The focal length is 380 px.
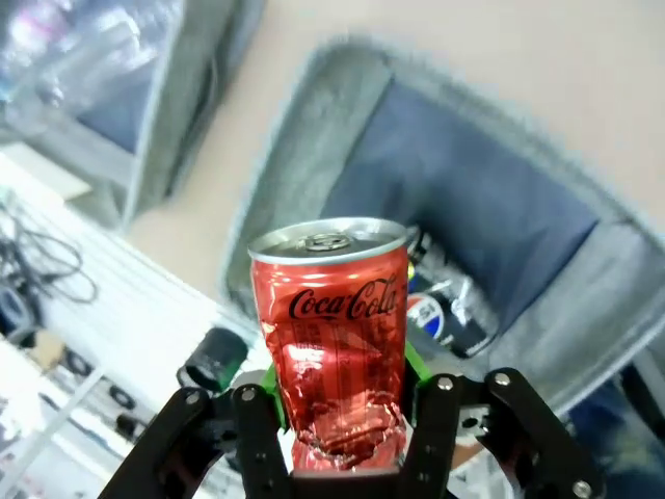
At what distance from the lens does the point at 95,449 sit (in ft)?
2.515

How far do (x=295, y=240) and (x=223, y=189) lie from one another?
0.764 feet

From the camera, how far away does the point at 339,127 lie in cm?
25.8

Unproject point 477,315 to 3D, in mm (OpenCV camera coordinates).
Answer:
(113, 46, 281)

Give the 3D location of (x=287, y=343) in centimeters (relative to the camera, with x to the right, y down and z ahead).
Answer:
(-1.3, 2.6, 11.1)

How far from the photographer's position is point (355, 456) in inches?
4.59

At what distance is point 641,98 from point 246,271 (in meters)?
0.361

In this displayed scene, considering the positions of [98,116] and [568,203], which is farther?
[98,116]

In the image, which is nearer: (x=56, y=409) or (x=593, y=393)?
(x=56, y=409)

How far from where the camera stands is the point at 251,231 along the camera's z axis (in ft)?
0.930

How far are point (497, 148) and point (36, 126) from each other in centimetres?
47.1

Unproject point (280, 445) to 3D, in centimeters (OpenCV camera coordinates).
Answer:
(-1.3, 4.8, 8.8)

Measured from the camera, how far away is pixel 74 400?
2.085 feet

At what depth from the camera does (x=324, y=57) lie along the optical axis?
180 millimetres

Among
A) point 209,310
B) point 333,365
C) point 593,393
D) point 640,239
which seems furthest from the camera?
point 593,393

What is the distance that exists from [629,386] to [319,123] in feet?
4.836

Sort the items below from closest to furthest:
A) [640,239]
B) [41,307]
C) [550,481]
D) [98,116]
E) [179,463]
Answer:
[550,481]
[179,463]
[640,239]
[98,116]
[41,307]

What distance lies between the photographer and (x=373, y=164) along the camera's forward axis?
28.7 centimetres

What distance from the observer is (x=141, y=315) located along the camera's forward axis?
2.025ft

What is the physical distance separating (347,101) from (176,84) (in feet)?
0.379

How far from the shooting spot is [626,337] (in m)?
0.212

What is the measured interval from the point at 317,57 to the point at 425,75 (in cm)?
9.6
